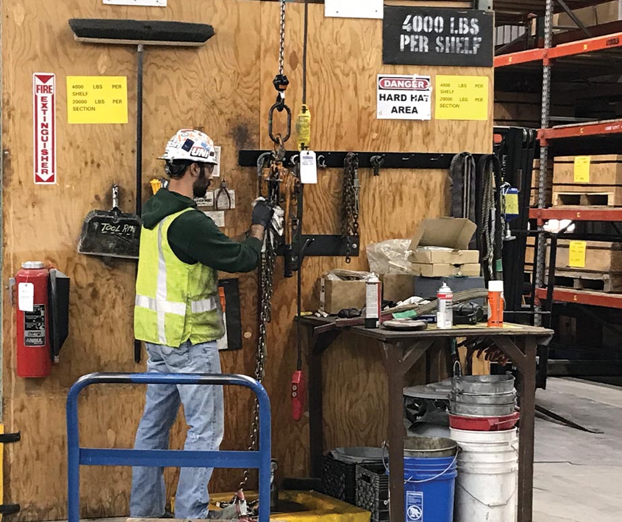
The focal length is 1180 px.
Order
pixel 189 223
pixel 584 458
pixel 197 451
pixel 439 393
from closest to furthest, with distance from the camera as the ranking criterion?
pixel 197 451, pixel 189 223, pixel 439 393, pixel 584 458

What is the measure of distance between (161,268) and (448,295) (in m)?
1.47

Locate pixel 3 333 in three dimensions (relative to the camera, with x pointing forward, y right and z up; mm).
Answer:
(6468, -1691, -400)

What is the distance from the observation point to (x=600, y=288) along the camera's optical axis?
40.6 feet

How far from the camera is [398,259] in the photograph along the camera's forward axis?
687 centimetres

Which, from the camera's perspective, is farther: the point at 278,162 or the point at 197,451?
the point at 278,162

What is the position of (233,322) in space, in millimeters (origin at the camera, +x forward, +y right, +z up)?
(6691, -441, -348)

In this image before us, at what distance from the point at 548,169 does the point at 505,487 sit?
23.2 ft

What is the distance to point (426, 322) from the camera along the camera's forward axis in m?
6.15

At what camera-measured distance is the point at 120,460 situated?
388 cm

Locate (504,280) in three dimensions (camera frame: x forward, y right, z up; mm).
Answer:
(9153, 1498, -153)

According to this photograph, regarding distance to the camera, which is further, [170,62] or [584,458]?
[584,458]

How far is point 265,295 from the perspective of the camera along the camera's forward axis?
6.61m

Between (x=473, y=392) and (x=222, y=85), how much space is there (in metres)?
2.21

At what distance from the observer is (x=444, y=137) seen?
23.1ft

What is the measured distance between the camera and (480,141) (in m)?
7.13

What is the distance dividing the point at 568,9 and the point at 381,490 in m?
8.45

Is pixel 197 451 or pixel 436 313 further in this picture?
pixel 436 313

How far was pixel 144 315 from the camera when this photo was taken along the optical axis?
585 centimetres

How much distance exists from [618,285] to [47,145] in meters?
6.91

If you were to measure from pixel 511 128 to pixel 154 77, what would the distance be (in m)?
3.16

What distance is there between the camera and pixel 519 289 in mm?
9210

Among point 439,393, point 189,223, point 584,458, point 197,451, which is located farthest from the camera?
point 584,458
